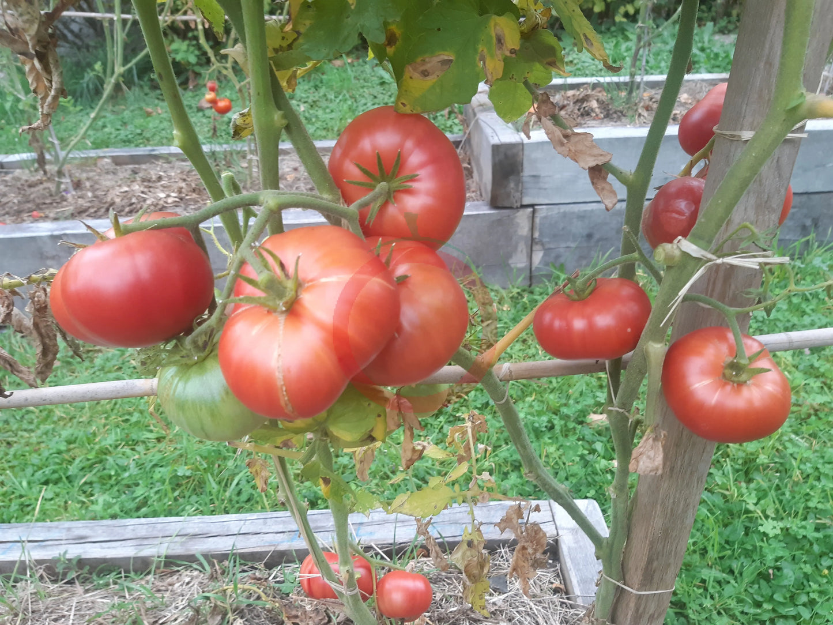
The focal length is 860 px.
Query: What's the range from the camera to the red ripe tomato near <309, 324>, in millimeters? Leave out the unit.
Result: 415
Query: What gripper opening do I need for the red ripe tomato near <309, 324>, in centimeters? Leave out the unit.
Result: 10
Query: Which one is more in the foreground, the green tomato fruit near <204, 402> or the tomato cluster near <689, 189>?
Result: green tomato fruit
